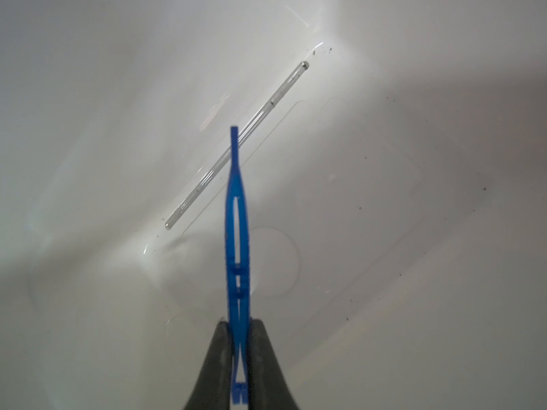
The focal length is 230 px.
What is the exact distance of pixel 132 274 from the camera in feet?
0.70

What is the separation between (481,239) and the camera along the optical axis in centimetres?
19.3

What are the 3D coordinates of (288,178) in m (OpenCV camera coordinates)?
(0.012, -0.022, 0.214)

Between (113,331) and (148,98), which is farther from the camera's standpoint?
(113,331)

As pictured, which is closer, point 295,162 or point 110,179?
point 110,179

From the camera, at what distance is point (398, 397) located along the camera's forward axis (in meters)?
0.20

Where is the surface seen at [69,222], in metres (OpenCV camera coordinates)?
(-0.139, 0.011, 0.139)

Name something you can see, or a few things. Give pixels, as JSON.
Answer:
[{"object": "thin clear rod", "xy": [267, 106]}]

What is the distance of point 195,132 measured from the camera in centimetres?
17.9

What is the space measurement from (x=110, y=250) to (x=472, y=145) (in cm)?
30.7

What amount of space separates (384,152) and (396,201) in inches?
1.52

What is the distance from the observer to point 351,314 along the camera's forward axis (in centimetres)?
20.7

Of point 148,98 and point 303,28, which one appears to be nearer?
point 148,98

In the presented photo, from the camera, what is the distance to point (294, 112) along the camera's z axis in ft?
0.69

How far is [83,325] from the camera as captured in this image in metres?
0.15

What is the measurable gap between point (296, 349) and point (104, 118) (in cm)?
22.5

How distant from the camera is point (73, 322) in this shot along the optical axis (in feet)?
0.49

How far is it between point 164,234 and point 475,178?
272 mm
